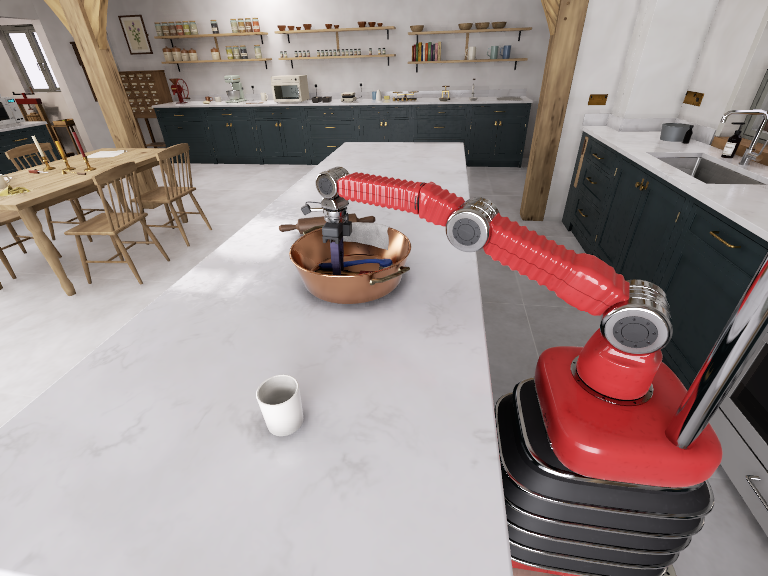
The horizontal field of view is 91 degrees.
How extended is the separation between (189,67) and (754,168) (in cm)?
740.8

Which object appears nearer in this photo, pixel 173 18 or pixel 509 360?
pixel 509 360

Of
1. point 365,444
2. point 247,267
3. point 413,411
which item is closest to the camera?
point 365,444

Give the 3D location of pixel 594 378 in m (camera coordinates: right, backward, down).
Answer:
(0.479, -0.853, 0.206)

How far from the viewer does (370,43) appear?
18.668 feet

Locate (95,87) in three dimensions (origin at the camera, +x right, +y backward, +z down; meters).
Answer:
(-2.990, -3.884, -2.078)

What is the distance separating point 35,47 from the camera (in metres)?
6.569

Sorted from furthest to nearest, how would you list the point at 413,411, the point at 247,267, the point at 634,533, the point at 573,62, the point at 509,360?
the point at 573,62, the point at 509,360, the point at 247,267, the point at 634,533, the point at 413,411

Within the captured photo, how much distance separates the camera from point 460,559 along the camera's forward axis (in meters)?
0.516

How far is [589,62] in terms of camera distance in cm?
315.0

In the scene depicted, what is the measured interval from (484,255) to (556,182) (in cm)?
118.9

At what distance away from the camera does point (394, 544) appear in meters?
0.534

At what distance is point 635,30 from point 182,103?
6.336m

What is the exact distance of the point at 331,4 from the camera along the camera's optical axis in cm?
550.9

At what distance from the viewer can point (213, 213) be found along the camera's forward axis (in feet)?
14.330

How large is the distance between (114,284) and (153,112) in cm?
489.4

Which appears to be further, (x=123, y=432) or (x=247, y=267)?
(x=247, y=267)

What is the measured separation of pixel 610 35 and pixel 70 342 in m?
4.577

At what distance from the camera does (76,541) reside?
0.549 metres

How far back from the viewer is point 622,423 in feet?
2.608

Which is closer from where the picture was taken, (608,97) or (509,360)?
(509,360)

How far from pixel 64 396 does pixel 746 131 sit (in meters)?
3.671

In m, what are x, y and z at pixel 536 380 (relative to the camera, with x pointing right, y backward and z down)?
(0.402, -0.987, 0.244)
